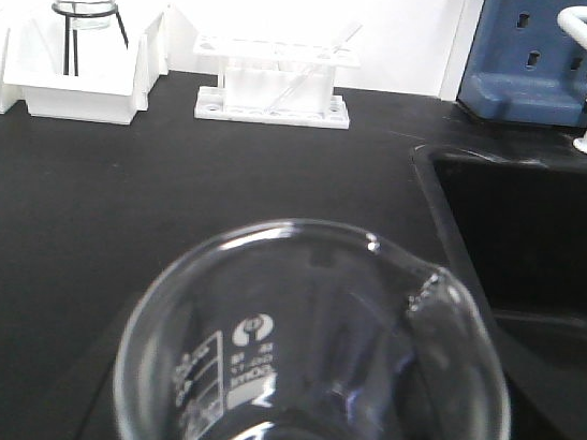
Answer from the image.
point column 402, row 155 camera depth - 0.703 meters
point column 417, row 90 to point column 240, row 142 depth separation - 0.186 meters
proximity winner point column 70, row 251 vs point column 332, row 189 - point column 70, row 251
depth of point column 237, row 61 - 0.711 meters
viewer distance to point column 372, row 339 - 0.113 meters
